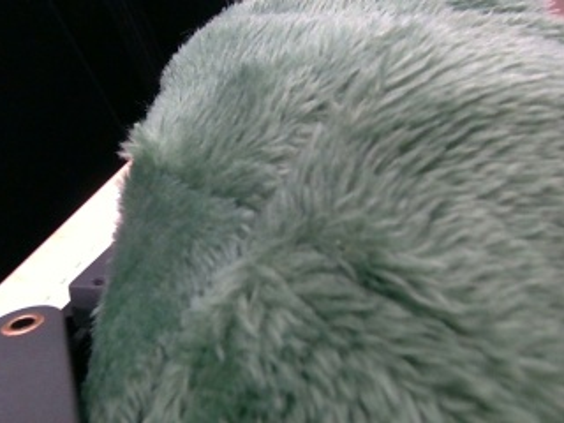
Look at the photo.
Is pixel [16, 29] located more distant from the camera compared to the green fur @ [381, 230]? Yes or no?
yes
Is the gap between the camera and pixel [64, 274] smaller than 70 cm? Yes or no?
yes
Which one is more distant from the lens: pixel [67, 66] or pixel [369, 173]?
pixel [67, 66]
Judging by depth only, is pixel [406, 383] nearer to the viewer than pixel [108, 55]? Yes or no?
yes
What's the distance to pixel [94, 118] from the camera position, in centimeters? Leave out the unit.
128.6
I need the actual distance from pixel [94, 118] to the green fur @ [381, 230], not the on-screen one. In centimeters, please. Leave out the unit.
142.1
